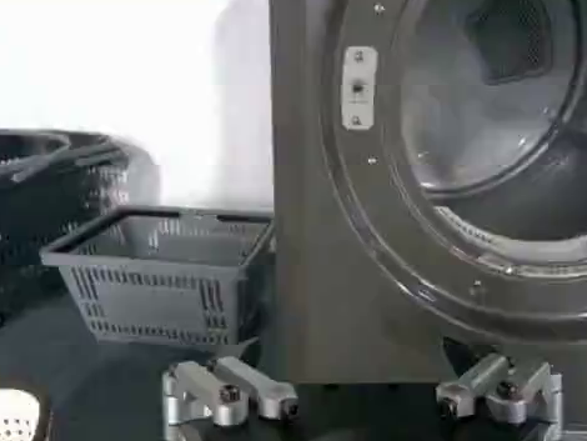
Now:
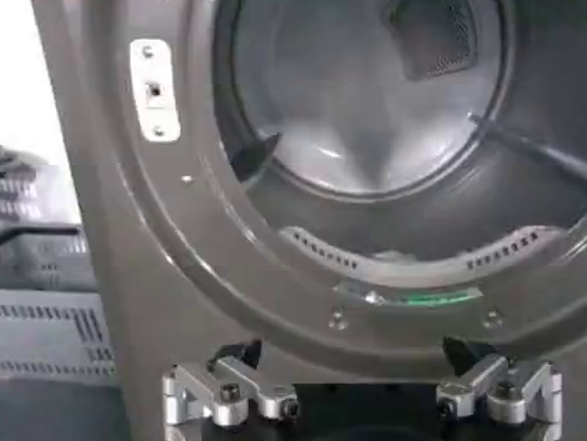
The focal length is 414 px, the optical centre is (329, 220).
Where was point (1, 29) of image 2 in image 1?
[118, 31]
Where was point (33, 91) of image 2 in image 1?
[138, 87]
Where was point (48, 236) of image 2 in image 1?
[152, 218]
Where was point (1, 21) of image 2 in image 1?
[118, 24]
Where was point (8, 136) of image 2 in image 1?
[111, 127]
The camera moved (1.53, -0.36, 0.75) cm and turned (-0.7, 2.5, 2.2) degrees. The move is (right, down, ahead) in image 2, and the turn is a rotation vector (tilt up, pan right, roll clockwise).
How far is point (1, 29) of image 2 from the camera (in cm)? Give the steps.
Match in image 1: (118, 31)
Lens distortion: small
With the camera's turn undone = (118, 31) rotated by (0.7, -2.5, -2.2) degrees = (86, 29)
Shift in x = 86 − 1 = 85 px
Pixels from centre = 86 − 329 = -243 px
Depth = (focal length × move right − pixels from centre × move ahead) ÷ shift = (414 × 1.53 − (-243) × 0.75) ÷ 85 = (633.42 − (-182.25)) ÷ 85 = 815.67 ÷ 85 = 9.6 cm
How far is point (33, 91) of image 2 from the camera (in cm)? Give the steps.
Match in image 1: (138, 87)
Lens distortion: small
With the camera's turn undone = (138, 87) rotated by (0.7, -2.5, -2.2) degrees = (110, 86)
Shift in x = 110 − 33 = 77 px
Pixels from centre = 110 − 329 = -219 px
Depth = (focal length × move right − pixels from centre × move ahead) ÷ shift = (414 × 1.53 − (-219) × 0.75) ÷ 77 = (633.42 − (-164.25)) ÷ 77 = 797.67 ÷ 77 = 10.4 cm
